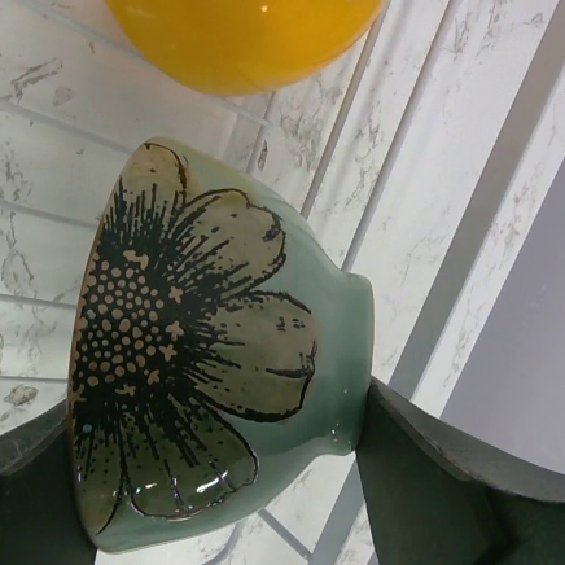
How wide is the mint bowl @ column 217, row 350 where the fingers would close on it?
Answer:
7.1 cm
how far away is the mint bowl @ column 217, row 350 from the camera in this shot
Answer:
10.7 cm
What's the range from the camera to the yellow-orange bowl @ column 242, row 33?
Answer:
14.4 cm
